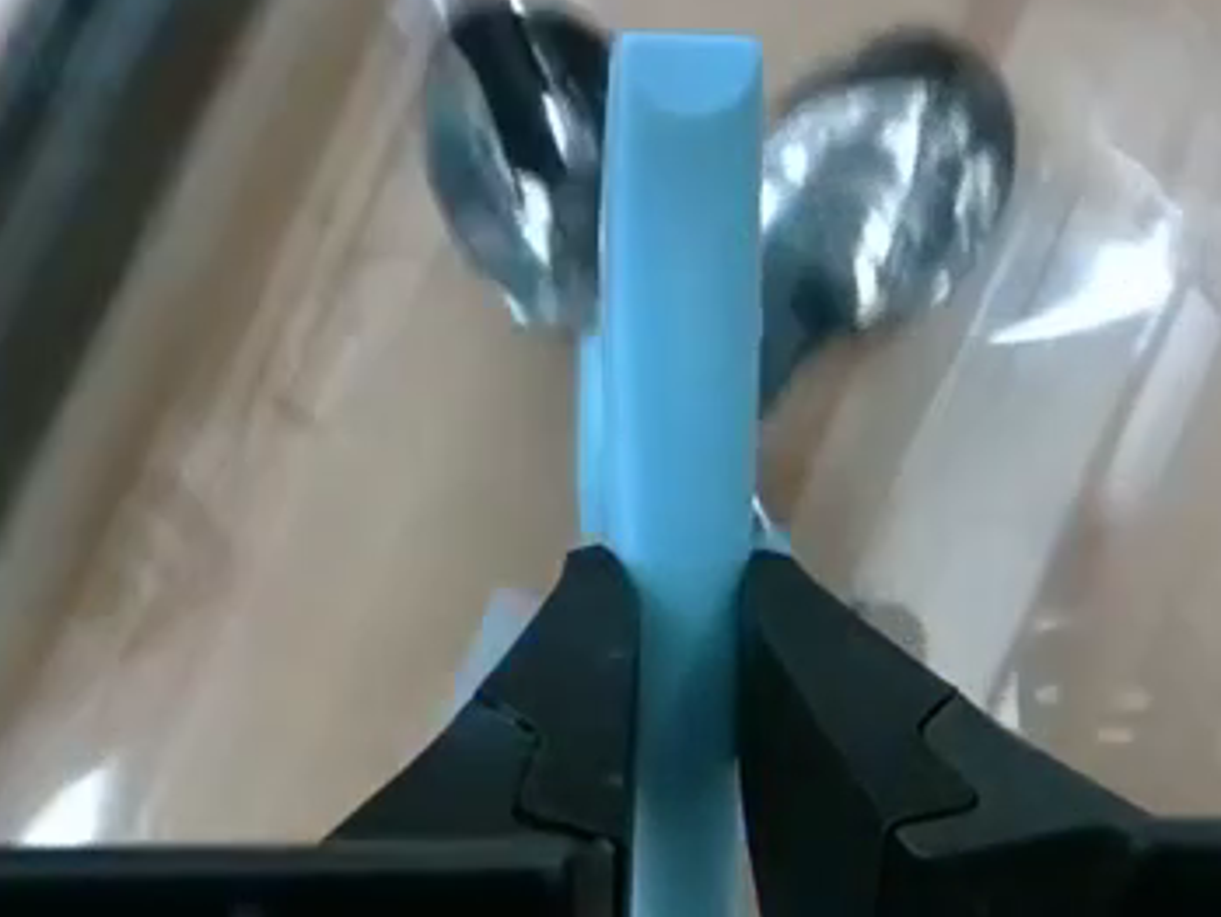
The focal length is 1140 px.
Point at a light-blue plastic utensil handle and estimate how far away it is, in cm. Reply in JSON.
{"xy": [680, 236], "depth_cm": 9.0}
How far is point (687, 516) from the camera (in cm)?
9.4
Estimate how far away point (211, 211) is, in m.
0.145
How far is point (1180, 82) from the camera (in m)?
0.134
